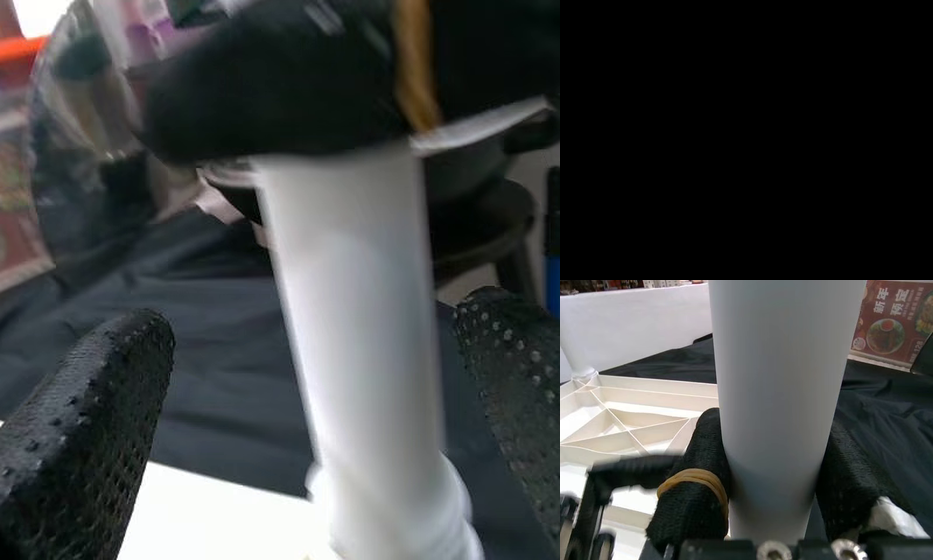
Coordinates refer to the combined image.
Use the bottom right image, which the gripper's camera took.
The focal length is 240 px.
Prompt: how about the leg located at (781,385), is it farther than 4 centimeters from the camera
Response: Yes

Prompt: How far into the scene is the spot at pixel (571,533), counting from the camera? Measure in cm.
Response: 12.0

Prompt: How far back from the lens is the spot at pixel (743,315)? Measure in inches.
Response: 2.2

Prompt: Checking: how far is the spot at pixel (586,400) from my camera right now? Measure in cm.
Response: 45.3

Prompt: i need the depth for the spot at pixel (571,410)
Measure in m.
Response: 0.434

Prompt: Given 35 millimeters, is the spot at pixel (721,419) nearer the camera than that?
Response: No

